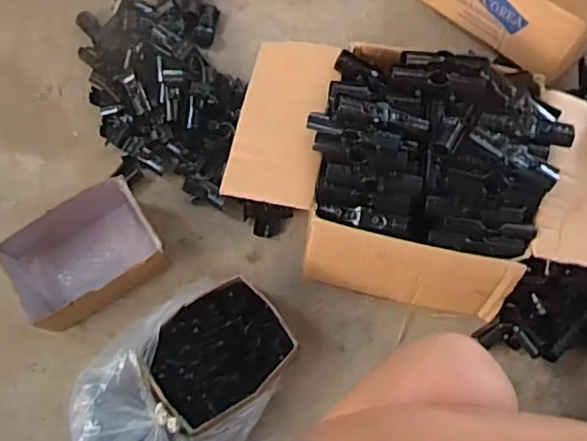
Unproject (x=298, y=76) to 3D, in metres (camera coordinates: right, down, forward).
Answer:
(0.008, -0.213, 0.857)

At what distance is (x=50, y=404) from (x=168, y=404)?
0.646ft

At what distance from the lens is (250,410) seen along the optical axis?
2.678 ft

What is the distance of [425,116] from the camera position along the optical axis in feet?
2.694

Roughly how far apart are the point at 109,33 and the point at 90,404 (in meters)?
0.623

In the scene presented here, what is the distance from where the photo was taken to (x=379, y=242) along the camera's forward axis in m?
0.825

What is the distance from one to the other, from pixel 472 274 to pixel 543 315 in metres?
0.146

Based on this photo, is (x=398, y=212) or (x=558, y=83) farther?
(x=558, y=83)

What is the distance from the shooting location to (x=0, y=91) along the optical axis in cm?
100.5

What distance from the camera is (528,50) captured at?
0.956 m

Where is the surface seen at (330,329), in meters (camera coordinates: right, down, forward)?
(0.056, 0.166, 0.879)

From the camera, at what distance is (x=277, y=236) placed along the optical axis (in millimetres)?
934

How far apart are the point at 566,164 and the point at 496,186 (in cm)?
12.2

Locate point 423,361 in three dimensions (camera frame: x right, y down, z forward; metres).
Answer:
(0.109, 0.118, 0.481)

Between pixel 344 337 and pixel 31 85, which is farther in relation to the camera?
pixel 31 85

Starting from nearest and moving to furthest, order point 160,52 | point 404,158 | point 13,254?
point 404,158
point 13,254
point 160,52

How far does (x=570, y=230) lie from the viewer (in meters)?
0.809

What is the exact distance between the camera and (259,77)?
2.835 feet

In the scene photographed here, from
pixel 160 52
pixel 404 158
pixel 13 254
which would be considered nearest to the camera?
pixel 404 158

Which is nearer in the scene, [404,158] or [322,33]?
[404,158]

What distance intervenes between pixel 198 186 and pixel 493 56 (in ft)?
1.855

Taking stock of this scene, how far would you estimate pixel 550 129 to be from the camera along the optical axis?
2.641 feet

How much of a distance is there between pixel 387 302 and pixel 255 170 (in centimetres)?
29.3
